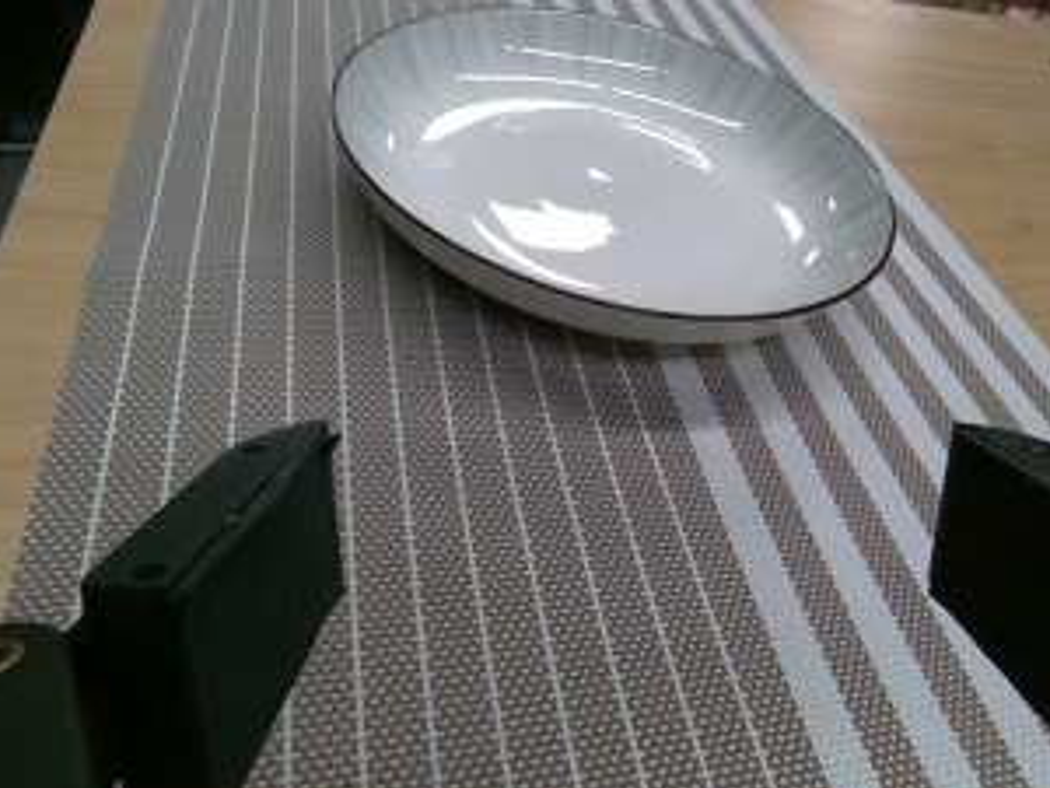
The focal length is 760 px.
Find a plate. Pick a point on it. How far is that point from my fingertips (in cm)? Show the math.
Where the fingertips would meet: at (635, 471), depth ≈ 11.4 cm
Plate: at (600, 166), depth ≈ 27.9 cm
Forward = object depth − fingertip depth = 27.9 − 11.4 = 16.5 cm
Right of the fingertips ≈ 0.1 cm
Down from the fingertips ≈ -10.1 cm
Straight-line distance = √(forward² + right² + down²) = √(16.5² + 0.1² + (-10.1)²) = 19.3 cm
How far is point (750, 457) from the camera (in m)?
0.202
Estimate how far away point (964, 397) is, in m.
0.237
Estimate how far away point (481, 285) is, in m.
0.194
